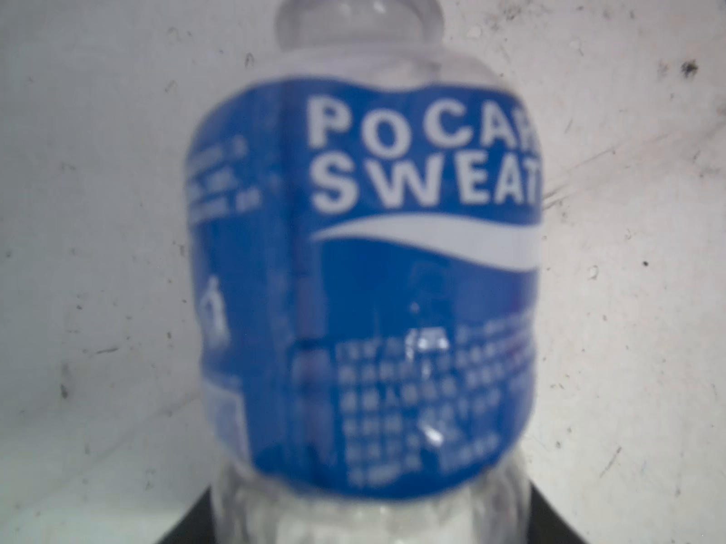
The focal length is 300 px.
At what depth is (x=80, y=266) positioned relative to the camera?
9.2cm

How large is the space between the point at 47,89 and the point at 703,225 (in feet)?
0.71

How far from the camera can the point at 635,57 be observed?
0.10m

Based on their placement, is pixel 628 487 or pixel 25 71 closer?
pixel 25 71

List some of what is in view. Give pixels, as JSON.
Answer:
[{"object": "clear plastic bottle", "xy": [370, 282]}]

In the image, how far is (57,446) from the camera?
9.6 centimetres

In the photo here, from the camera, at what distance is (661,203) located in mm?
105

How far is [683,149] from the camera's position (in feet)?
0.34

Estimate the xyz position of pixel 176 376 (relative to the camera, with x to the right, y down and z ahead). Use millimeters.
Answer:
(-57, 30, 97)

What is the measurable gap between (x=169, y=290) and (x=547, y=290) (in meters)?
0.12

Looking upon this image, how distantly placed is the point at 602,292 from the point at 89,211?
16.7 cm

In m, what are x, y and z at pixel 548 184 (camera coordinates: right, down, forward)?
(0.063, -0.028, 0.101)

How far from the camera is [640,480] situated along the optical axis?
114 millimetres

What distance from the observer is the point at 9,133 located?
88 mm

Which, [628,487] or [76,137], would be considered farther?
[628,487]

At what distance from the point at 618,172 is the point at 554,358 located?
6.4 centimetres

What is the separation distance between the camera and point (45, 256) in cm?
9.2
